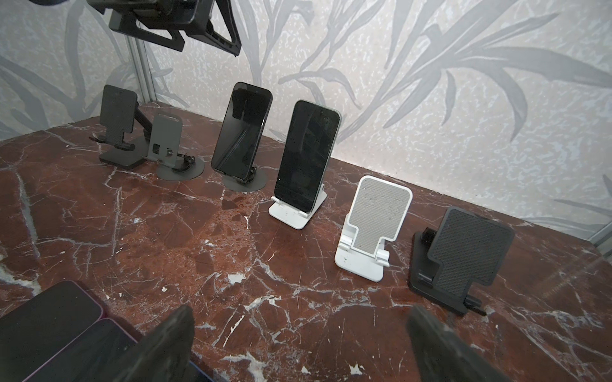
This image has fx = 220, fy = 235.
The width of the empty white stand @ (371, 231) is 69 millimetres.
Of the empty white stand @ (371, 231) and the grey stand @ (168, 145), the one with the larger depth is the grey stand.
Taking depth into account, the phone @ (241, 129) and the grey stand @ (168, 145) are 128 millimetres apart.
Given the phone and the empty black stand @ (463, 254), the farther one from the lens is the phone.
Width-wise, the phone comes in at 72 millimetres.
